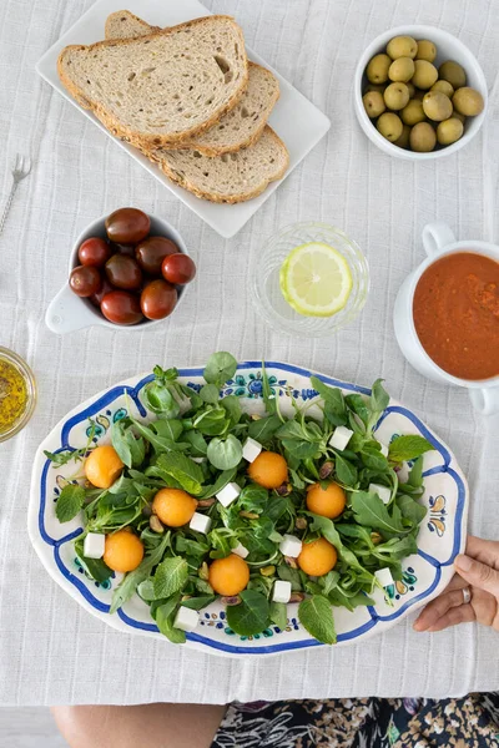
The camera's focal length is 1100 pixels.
How far is the sliced bread located at (160, 79) from where the picture was taken? I need it in meters.
roughly 0.937 meters
How far is the small white bowl of green olives located at (419, 92) from where the picture was taken? I need it in meters.
roughly 0.948 meters
Find the depth of the decorative oval platter. I need it in meters.
roughly 0.915 meters
